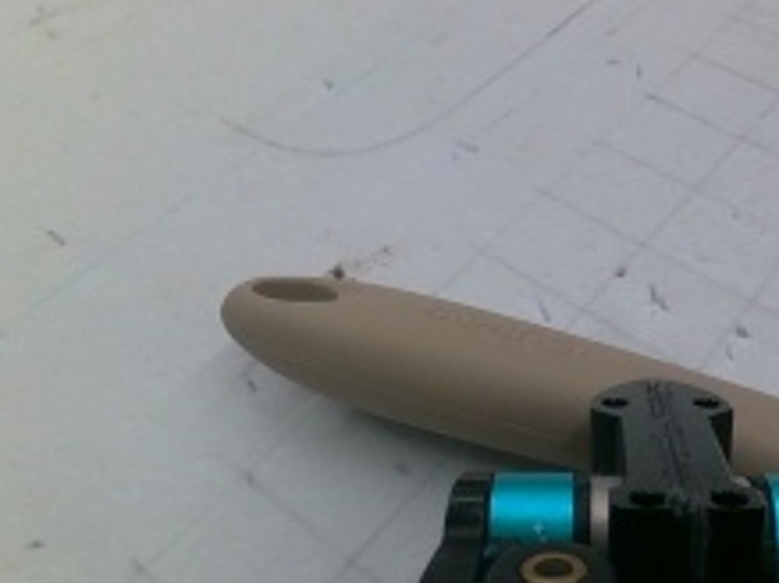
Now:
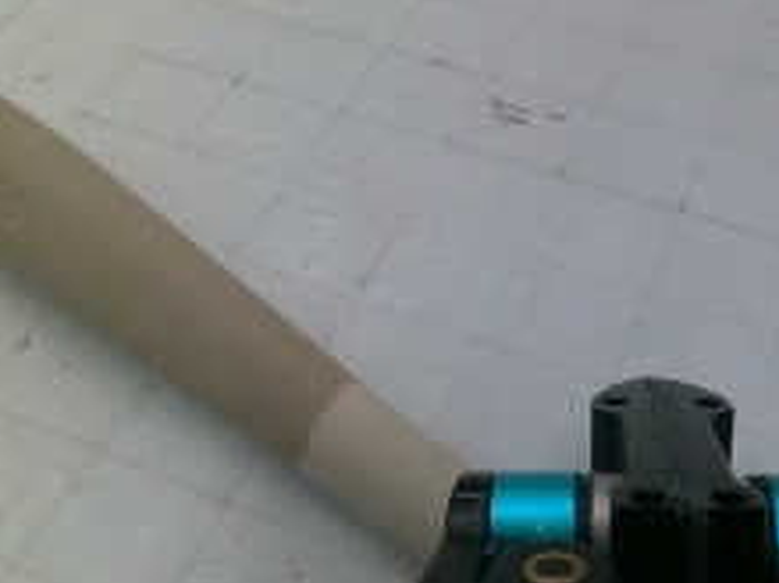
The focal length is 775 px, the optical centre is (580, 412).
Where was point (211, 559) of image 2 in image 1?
out of view
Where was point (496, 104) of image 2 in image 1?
out of view
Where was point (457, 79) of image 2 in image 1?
out of view
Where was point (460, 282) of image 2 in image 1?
out of view
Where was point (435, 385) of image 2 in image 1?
out of view
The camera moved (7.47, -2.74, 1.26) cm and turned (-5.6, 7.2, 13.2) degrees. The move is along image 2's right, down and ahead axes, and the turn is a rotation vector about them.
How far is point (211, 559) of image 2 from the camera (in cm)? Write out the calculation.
Same point in image 1: out of view, so can't triangulate
Estimated depth ≈ 11.2 cm
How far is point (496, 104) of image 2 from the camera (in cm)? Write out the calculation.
Same point in image 1: out of view, so can't triangulate
Estimated depth ≈ 15.4 cm
